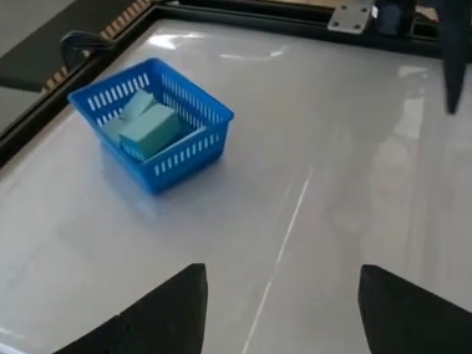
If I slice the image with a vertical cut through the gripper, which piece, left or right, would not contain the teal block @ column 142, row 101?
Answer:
Right.
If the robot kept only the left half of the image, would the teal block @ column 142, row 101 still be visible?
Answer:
Yes.
